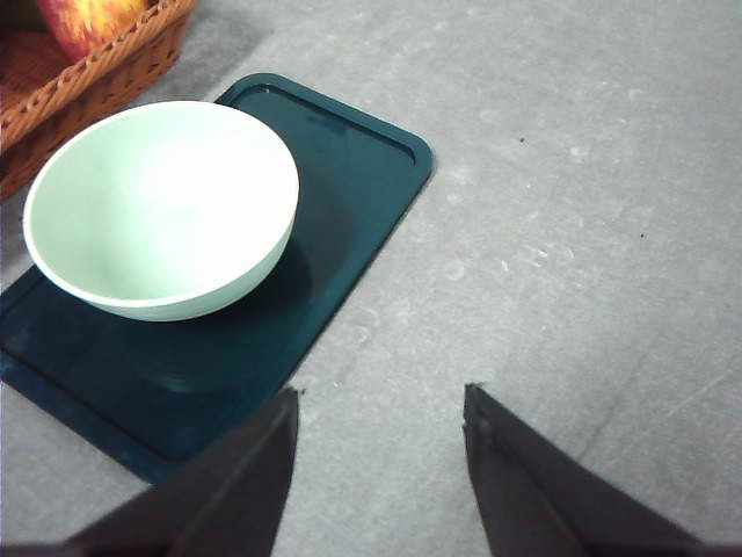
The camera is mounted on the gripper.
Measure the width of the bowl from the image.
Answer: 13.2cm
Compute the depth of the bowl in camera coordinates.
Answer: 32.1cm
Give me the direct distance from the tray near (151,391) to the bowl near (158,215).
Answer: 10.9cm
